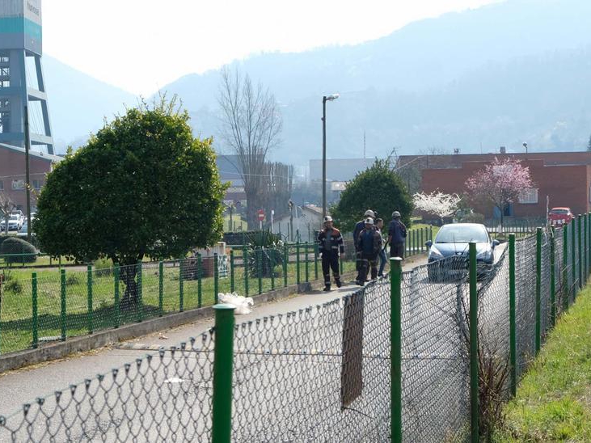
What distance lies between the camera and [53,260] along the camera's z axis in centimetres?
3931

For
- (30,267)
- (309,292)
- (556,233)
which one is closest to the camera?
(556,233)

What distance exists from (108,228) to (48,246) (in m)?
1.37

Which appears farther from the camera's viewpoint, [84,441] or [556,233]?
[556,233]

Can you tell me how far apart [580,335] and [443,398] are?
628cm

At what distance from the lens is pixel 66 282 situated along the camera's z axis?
1466cm

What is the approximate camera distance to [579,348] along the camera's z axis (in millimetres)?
11713

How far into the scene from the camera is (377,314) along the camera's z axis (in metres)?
5.47

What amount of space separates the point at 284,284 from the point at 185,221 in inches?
176

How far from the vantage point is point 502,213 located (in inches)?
2432

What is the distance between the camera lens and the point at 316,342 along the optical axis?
5208 mm

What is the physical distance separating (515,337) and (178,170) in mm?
11769

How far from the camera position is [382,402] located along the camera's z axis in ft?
18.2

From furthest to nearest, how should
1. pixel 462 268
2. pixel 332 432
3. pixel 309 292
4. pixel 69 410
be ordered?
pixel 309 292 → pixel 69 410 → pixel 462 268 → pixel 332 432

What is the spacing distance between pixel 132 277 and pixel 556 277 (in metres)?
6.47

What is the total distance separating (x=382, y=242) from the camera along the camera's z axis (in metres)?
23.5

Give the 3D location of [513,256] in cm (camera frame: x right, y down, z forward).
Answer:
(190, 31, 905)

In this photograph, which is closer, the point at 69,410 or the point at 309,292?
the point at 69,410

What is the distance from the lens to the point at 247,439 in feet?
12.5

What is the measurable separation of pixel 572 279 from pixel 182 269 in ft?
21.6

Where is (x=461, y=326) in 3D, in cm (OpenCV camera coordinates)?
(117, 75, 731)

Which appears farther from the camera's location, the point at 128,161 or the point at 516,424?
the point at 128,161

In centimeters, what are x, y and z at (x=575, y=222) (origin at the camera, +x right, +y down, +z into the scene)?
(460, 2, 1716)
